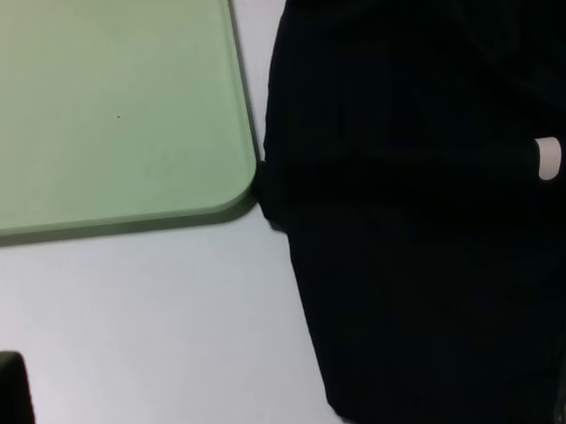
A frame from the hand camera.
<question>Find the shirt and give the pixel.</question>
<answer>x=415, y=239</answer>
<question>What's the distance from my viewpoint to the surface at x=469, y=163?</question>
<answer>38.8 cm.</answer>
<question>What's the distance from my viewpoint to the tray at x=70, y=88?</question>
<answer>45.4 cm.</answer>
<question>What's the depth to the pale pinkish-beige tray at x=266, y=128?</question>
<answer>No pale pinkish-beige tray in view.</answer>
